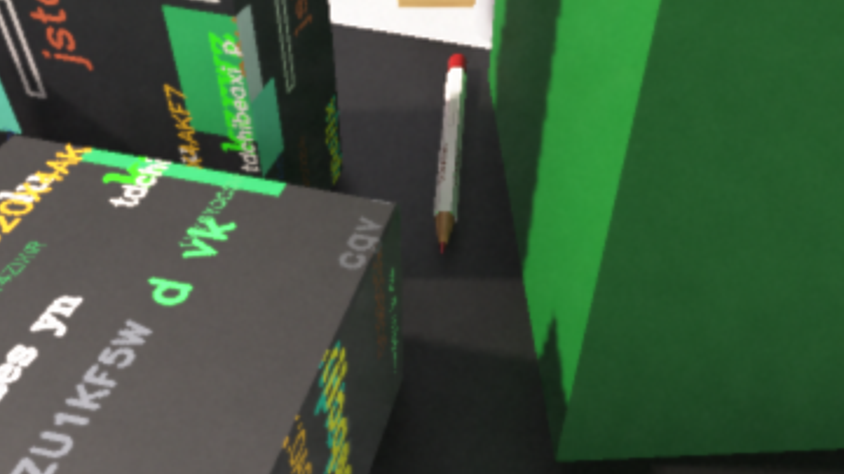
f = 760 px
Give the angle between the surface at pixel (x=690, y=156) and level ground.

90°

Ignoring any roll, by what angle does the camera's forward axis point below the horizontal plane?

41°

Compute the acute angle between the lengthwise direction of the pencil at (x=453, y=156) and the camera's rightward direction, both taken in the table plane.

86°

